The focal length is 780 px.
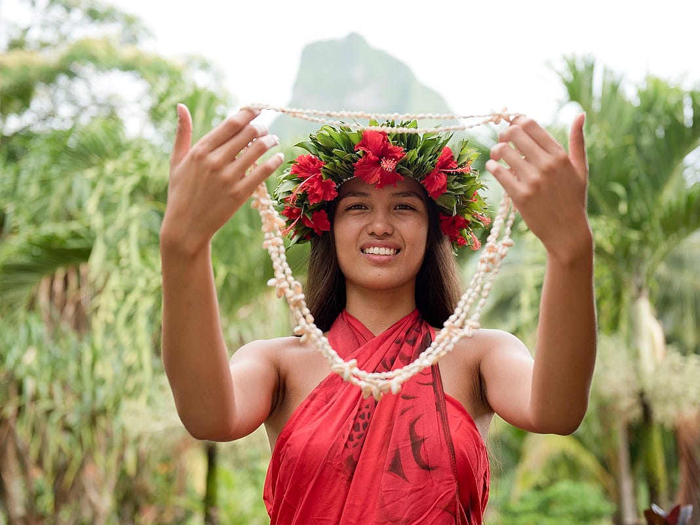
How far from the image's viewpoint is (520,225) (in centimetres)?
521

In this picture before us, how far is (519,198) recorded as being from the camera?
1.37 metres

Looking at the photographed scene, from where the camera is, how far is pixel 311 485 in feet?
5.71

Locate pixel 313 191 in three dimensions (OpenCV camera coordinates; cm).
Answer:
(-9, -18, 195)

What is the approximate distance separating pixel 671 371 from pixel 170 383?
4.95 m

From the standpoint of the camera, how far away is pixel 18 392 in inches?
300

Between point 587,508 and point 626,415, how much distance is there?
3764 mm

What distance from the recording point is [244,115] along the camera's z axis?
1.44m

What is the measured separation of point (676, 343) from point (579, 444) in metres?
4.29

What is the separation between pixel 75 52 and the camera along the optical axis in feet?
37.2

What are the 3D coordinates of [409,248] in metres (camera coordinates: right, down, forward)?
(0.15, -0.03, 1.91)

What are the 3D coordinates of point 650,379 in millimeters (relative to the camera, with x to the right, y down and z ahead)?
(2188, 850, 5667)

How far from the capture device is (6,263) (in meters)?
7.11

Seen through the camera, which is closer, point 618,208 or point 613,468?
point 618,208

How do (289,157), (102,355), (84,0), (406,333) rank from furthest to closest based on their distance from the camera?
(84,0), (102,355), (289,157), (406,333)

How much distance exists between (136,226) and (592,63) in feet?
12.6

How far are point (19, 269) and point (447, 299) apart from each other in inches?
240

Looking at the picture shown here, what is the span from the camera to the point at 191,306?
4.75ft

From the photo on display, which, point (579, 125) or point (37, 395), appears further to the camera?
point (37, 395)

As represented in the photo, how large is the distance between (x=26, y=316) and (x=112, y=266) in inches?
56.9

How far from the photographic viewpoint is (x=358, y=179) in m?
1.97

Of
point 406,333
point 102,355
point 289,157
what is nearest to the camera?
point 406,333
